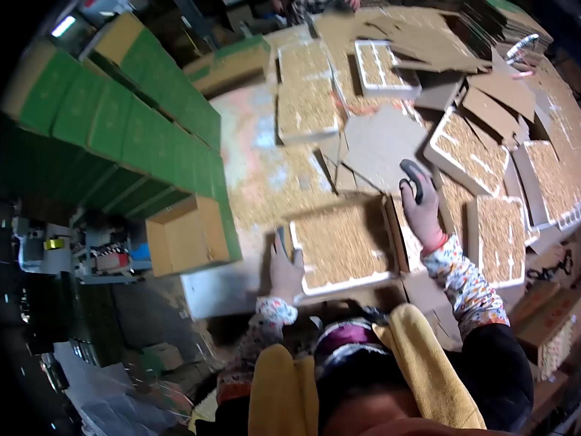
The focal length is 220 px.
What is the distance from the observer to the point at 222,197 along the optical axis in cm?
69.5

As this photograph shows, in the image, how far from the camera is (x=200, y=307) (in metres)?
0.701

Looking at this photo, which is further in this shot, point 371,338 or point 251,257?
point 251,257

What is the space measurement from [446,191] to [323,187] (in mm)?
365

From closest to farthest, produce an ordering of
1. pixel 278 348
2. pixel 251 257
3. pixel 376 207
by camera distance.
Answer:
1. pixel 278 348
2. pixel 376 207
3. pixel 251 257

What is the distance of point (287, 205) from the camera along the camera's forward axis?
678mm

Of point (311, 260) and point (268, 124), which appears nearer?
point (311, 260)

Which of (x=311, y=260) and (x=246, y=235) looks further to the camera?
(x=246, y=235)

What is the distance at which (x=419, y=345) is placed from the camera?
190 mm

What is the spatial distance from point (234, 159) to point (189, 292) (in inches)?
19.67

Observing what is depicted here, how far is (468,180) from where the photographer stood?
1.569 feet

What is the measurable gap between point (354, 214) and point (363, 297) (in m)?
0.289

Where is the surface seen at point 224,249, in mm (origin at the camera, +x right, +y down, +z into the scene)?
(-186, 87, 604)

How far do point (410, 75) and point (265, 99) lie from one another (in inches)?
20.58

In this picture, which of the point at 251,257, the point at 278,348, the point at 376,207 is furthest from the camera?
the point at 251,257

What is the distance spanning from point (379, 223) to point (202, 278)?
60.3 cm

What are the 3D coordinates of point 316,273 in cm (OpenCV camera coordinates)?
(6.0, 13.2, 51.8)

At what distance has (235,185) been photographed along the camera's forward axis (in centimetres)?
73.2

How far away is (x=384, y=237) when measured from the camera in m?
0.503

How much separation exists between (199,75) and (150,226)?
61.5 cm

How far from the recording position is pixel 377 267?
490mm

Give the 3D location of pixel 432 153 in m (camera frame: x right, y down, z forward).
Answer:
(0.394, -0.188, 0.520)

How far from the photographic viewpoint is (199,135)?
0.636 m
